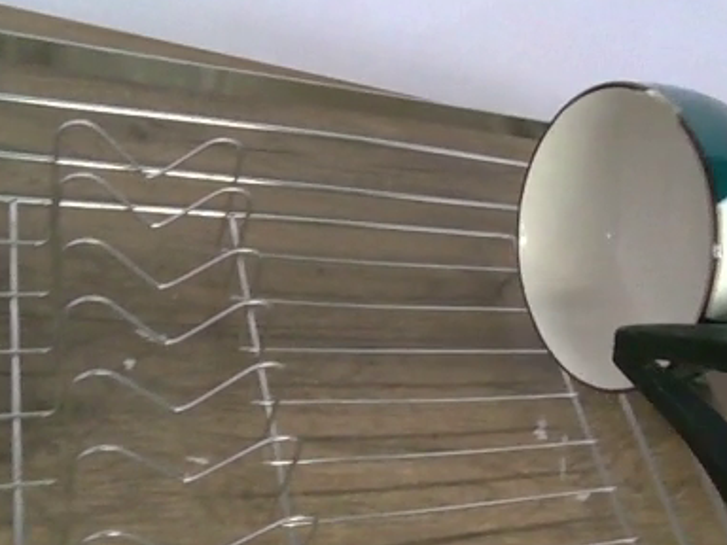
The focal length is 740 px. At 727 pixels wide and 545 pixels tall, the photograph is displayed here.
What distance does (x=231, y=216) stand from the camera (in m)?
0.450

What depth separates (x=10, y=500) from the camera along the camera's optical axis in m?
0.310

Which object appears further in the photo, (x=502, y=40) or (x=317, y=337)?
(x=502, y=40)

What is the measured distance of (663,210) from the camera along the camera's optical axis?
0.987 feet

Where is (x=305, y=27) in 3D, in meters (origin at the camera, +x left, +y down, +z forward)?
(0.040, -0.169, 0.535)

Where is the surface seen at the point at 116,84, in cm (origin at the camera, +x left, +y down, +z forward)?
(15.4, -11.6, 48.1)

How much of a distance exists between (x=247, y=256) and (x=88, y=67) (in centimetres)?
16.2

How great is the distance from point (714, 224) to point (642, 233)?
0.078 meters

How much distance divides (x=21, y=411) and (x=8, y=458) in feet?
0.076

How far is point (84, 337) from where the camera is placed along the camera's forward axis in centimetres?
36.9

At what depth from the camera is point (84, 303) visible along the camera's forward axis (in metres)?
0.380

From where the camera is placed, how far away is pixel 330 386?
0.404m

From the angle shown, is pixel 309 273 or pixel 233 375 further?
pixel 309 273

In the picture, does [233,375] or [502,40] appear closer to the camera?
[233,375]

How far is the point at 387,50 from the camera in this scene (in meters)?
0.560

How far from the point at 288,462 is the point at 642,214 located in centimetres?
19.1

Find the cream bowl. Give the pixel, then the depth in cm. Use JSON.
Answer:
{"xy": [618, 229], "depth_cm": 31.8}

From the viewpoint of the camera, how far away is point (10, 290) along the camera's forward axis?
36.9 cm
